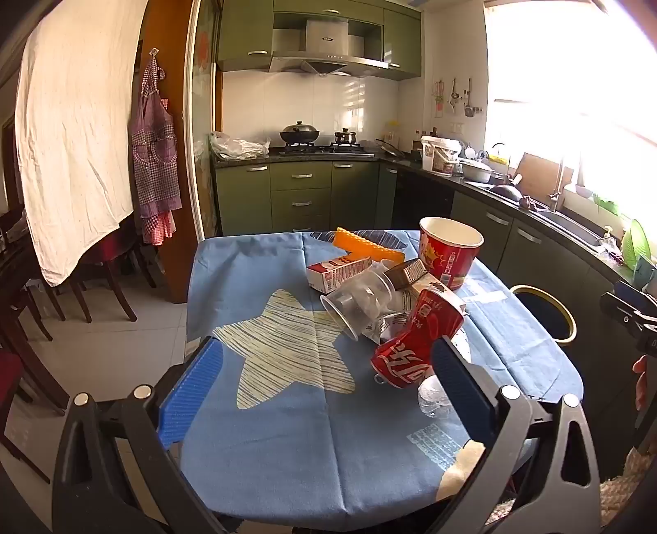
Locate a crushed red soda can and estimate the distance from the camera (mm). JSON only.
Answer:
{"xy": [415, 345], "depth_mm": 246}

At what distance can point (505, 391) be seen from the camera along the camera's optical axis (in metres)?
0.060

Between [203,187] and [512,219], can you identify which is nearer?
[512,219]

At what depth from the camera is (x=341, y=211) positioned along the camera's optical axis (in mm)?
2031

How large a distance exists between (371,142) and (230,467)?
240.3 cm

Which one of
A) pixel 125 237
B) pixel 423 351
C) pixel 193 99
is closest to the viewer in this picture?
pixel 423 351

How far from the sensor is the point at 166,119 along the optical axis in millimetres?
879

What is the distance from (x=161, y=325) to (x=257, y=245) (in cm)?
118.4

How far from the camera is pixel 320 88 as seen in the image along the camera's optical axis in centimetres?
190.9

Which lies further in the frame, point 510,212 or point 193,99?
point 193,99

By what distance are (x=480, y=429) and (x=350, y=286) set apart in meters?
0.284

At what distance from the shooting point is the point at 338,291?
0.340 metres

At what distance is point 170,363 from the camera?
1058 millimetres

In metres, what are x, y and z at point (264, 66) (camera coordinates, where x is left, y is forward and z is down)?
(0.531, 1.601, -1.735)

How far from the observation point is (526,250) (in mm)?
778

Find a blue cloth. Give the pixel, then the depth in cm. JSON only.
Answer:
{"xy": [288, 444], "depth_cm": 21.3}

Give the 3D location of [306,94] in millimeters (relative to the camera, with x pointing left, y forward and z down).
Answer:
(183, 1906, -1600)

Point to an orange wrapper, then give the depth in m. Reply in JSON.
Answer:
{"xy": [366, 245], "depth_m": 0.466}

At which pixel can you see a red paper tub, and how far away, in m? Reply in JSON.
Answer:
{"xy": [450, 255], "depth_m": 0.404}

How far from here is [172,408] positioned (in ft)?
0.206

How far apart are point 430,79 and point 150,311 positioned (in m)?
2.916
